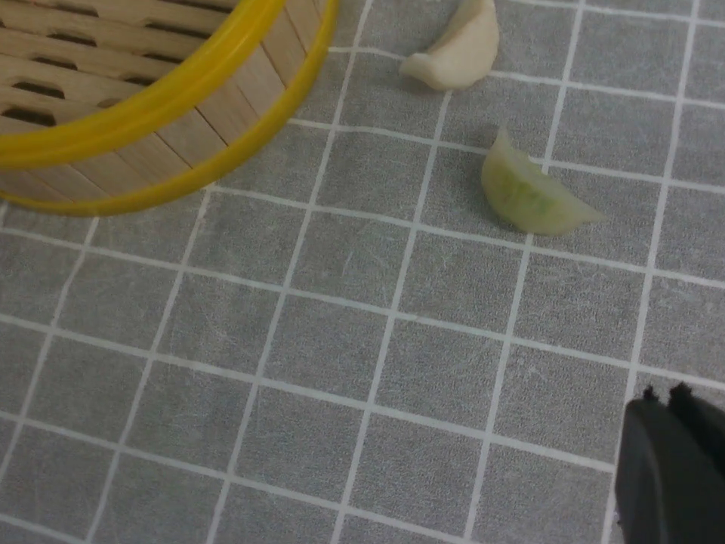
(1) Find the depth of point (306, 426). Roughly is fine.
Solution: It's roughly 11 inches from the lens.
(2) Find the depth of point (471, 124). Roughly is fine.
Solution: It's roughly 12 inches from the lens.
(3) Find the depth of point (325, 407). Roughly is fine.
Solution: It's roughly 11 inches from the lens.
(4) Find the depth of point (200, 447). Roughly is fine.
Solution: It's roughly 11 inches from the lens.
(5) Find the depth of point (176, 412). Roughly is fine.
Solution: It's roughly 12 inches from the lens.
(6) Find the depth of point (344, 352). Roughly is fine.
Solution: It's roughly 11 inches from the lens.
